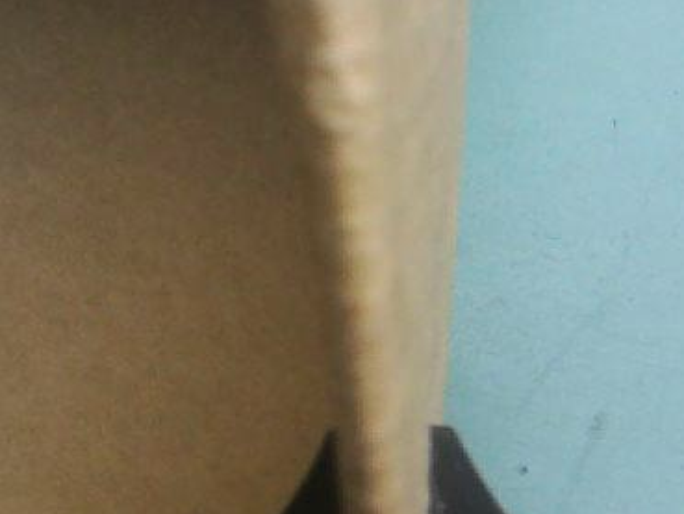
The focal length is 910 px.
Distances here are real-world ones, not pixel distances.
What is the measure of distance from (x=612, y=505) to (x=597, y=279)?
0.101m

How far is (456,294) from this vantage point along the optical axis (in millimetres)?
424

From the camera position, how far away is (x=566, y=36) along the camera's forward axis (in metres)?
0.462

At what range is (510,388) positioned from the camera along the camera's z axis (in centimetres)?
40.7

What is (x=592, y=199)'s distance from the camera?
0.432 meters

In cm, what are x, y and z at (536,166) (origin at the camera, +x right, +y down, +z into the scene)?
(9.5, -4.4, 44.1)

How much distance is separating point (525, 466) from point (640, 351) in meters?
0.073

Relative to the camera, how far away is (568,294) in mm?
418

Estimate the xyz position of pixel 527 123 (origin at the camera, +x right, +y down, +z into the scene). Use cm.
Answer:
(9.2, -6.6, 44.9)

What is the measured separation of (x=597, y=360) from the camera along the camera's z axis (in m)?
0.407

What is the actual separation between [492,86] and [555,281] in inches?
4.18

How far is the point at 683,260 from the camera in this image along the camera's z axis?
1.371ft

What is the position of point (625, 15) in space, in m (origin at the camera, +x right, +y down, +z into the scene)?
(0.145, -0.123, 0.462)

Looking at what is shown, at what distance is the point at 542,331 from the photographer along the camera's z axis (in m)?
0.414

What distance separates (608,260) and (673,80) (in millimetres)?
101

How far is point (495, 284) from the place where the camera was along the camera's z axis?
1.390 ft

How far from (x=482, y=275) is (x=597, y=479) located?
10.3 cm

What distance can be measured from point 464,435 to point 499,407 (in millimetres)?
20
